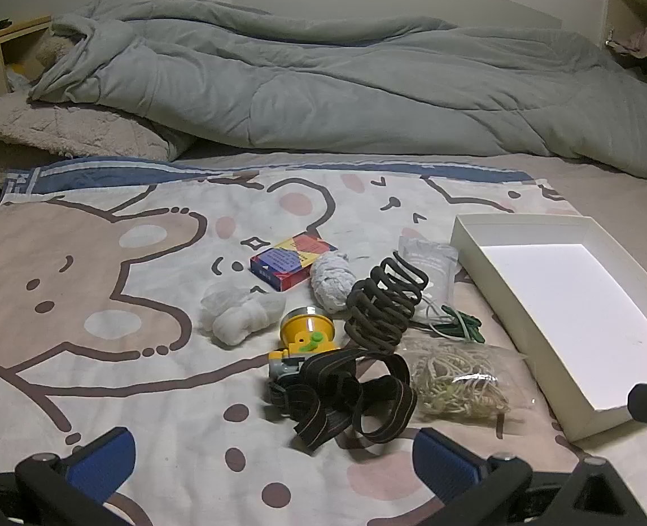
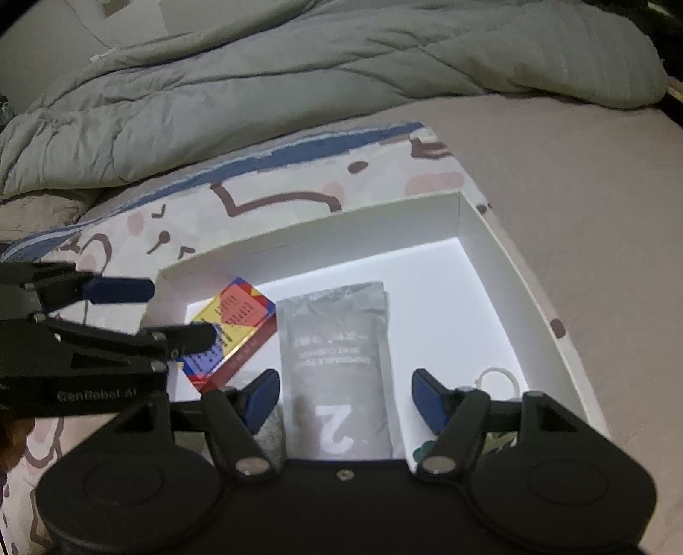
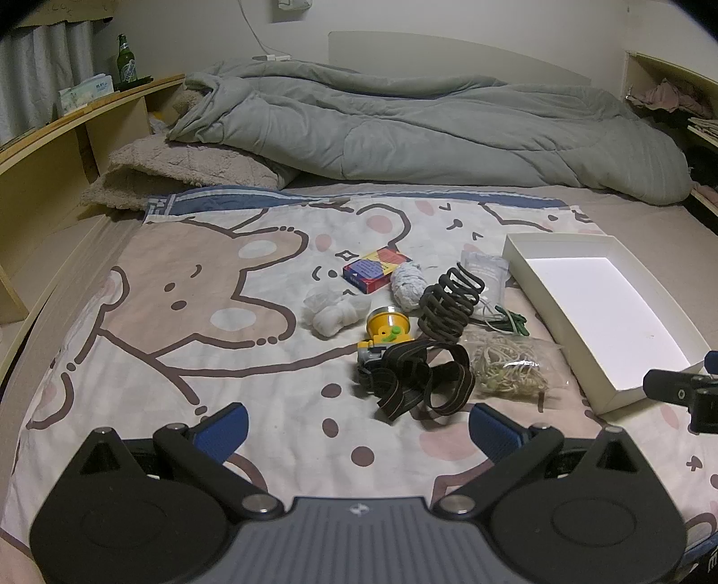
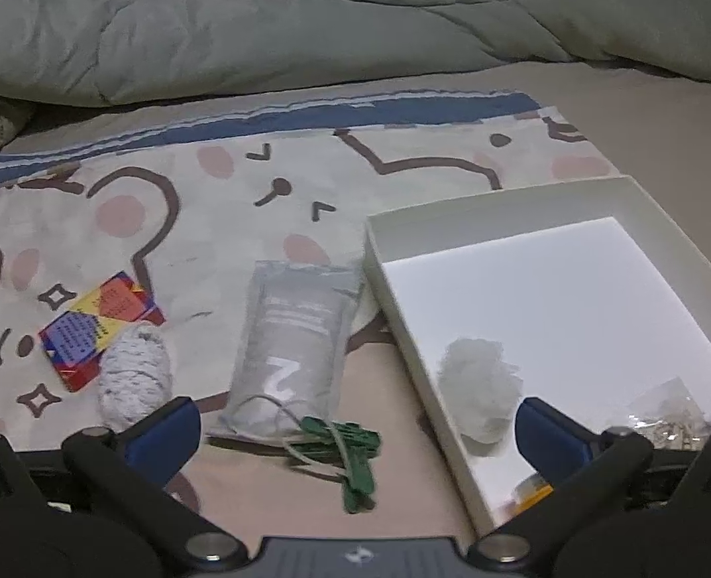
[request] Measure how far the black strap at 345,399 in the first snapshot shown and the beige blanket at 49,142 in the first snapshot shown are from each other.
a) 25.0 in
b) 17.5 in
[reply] a) 25.0 in
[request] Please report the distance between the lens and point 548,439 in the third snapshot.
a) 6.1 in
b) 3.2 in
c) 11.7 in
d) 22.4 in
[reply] b) 3.2 in
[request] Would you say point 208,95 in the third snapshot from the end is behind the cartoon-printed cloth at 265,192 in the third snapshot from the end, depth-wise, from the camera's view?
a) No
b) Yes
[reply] b) Yes
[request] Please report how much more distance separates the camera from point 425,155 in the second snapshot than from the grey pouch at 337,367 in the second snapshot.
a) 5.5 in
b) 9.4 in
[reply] a) 5.5 in
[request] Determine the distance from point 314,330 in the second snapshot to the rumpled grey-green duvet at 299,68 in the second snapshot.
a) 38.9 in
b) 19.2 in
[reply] b) 19.2 in
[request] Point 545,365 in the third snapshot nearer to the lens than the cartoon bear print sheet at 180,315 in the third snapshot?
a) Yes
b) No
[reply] a) Yes
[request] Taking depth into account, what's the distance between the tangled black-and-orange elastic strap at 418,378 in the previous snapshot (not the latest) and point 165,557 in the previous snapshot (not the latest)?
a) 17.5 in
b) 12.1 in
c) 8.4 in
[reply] b) 12.1 in
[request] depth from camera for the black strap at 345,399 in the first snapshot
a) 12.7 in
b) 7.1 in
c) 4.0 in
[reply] a) 12.7 in
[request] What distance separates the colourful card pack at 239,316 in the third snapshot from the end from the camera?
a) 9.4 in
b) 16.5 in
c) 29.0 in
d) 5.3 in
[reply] a) 9.4 in
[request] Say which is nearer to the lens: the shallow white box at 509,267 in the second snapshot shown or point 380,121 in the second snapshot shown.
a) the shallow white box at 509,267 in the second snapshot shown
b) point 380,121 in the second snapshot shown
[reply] a) the shallow white box at 509,267 in the second snapshot shown
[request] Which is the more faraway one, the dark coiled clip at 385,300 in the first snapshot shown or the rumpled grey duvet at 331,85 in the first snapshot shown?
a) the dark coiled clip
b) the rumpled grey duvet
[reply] b) the rumpled grey duvet
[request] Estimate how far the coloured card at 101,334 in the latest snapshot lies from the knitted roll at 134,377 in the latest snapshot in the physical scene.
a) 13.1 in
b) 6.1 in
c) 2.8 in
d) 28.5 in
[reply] c) 2.8 in
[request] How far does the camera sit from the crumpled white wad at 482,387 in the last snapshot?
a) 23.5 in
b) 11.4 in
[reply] b) 11.4 in
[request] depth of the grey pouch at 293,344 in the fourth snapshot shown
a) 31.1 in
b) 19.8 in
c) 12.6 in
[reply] c) 12.6 in
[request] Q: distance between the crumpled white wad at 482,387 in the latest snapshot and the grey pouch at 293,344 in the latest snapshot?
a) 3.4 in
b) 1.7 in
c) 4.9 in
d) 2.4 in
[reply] c) 4.9 in
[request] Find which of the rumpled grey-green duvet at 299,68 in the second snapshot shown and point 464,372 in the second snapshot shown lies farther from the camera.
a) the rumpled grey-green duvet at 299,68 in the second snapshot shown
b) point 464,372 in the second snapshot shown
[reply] a) the rumpled grey-green duvet at 299,68 in the second snapshot shown
